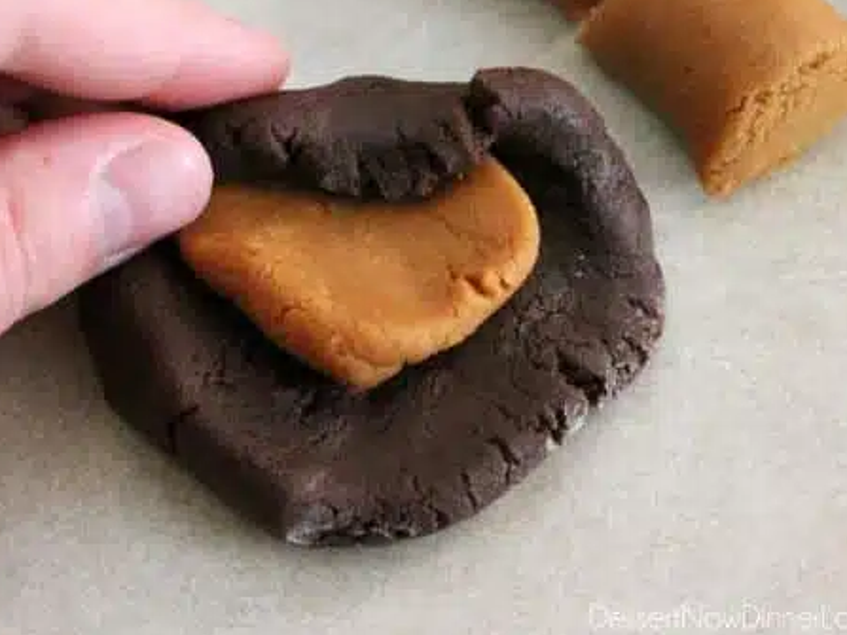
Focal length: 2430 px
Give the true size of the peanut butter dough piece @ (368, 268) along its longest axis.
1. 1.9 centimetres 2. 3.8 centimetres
2.

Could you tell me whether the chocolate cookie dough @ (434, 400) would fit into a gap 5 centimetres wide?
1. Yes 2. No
2.

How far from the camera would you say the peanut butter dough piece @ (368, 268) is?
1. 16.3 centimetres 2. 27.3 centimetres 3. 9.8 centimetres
2.

